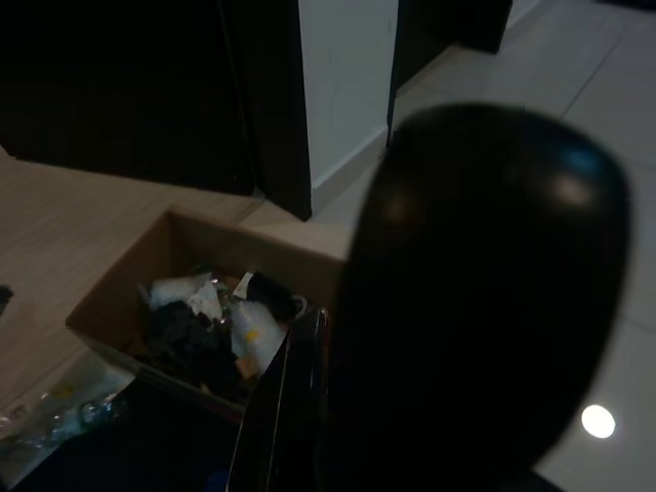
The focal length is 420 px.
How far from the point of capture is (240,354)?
676 millimetres

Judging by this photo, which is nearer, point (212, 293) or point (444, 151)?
point (444, 151)

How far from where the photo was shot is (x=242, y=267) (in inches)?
32.05

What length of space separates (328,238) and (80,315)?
0.506 meters

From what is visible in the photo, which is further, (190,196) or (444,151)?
(190,196)

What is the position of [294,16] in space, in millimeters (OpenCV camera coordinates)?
(-61, -373, 682)

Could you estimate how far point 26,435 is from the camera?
676 millimetres

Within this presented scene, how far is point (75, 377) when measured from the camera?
73.9 centimetres

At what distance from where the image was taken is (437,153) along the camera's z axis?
10.0 centimetres

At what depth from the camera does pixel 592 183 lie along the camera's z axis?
0.297 ft

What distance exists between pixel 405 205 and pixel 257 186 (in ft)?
3.134

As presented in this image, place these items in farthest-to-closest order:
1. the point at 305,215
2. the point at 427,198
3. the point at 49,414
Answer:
1. the point at 305,215
2. the point at 49,414
3. the point at 427,198

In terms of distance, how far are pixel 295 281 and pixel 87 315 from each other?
0.354 metres

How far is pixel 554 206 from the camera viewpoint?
0.283 ft

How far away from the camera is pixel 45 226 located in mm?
967

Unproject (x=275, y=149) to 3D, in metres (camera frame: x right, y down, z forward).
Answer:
(-0.120, -0.198, 0.890)

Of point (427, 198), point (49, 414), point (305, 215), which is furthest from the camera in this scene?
point (305, 215)

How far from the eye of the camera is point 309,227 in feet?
3.164

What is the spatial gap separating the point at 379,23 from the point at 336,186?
1.204ft

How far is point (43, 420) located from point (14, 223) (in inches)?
20.36

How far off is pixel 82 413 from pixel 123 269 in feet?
0.796

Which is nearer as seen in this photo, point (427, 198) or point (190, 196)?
point (427, 198)

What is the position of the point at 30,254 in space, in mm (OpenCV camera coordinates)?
(-675, 31, 915)
